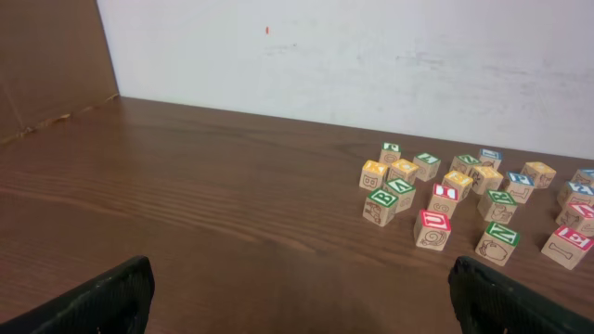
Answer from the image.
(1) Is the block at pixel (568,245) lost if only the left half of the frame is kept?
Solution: yes
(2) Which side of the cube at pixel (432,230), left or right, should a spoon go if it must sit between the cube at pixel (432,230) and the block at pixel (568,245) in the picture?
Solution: right
